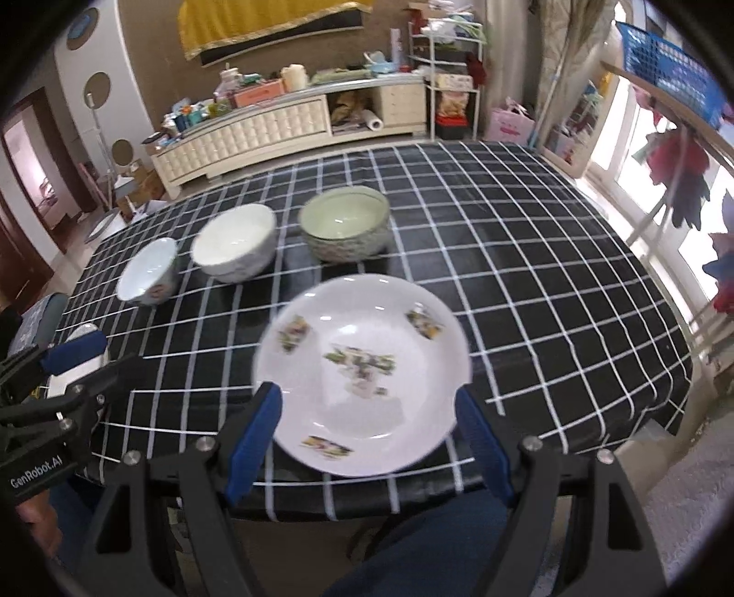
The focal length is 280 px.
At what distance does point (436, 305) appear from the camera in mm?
237

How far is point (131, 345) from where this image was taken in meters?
0.28

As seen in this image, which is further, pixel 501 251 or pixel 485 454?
pixel 501 251

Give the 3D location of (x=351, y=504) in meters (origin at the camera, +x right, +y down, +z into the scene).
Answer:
(-0.012, 0.146, 0.177)

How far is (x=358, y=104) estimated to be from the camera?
144.7cm

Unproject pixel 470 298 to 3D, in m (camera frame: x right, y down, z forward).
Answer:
(0.108, -0.014, 0.277)

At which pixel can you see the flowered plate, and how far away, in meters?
(362, 372), 0.237 meters

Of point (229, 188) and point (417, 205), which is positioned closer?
point (417, 205)

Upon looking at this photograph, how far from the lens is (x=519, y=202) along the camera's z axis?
0.37m

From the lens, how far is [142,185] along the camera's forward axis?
1.27 metres

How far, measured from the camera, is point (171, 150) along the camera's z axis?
3.798ft

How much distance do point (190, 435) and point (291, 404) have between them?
11.9 centimetres

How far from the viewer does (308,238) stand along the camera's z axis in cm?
27.7

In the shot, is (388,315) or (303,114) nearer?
(388,315)

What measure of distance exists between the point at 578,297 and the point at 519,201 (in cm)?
18.8

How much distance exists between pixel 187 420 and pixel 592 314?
1.501 feet

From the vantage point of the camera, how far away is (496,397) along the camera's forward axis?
0.22 meters

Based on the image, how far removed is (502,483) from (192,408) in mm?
280
